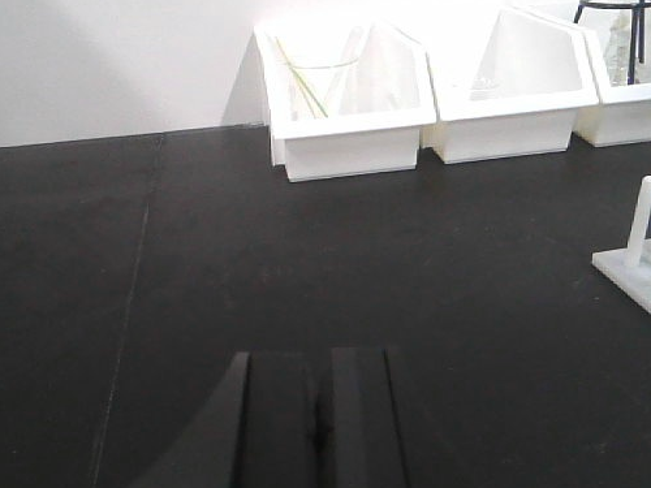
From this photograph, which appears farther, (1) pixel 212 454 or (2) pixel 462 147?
(2) pixel 462 147

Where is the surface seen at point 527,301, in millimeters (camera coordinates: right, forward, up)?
(135, 432, -38)

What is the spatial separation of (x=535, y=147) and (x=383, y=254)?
252mm

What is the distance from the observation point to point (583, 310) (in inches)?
16.51

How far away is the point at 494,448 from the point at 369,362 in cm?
24.1

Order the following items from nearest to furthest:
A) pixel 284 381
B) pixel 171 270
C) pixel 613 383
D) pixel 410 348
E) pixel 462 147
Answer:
pixel 284 381 < pixel 613 383 < pixel 410 348 < pixel 171 270 < pixel 462 147

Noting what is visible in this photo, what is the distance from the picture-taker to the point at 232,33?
2.488 ft

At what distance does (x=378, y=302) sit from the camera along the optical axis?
0.44 m

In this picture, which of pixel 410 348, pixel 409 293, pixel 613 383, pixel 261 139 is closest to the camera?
pixel 613 383

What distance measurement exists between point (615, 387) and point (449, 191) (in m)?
0.27

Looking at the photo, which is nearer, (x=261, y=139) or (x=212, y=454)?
(x=212, y=454)

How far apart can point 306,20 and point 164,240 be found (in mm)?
367

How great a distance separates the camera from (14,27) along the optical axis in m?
0.72

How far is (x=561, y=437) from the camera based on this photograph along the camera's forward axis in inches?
12.86

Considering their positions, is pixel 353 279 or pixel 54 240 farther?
pixel 54 240

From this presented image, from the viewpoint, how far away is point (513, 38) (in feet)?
2.46

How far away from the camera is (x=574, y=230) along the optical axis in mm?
515

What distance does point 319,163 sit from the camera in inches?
24.46

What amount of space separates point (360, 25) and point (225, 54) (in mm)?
165

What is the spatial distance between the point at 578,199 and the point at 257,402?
0.52 metres

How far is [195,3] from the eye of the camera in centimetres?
73.6

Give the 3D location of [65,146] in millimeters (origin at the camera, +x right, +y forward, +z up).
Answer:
(-314, 765, 118)

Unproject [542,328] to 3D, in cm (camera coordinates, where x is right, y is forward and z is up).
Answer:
(13.6, 40.5, -5.3)
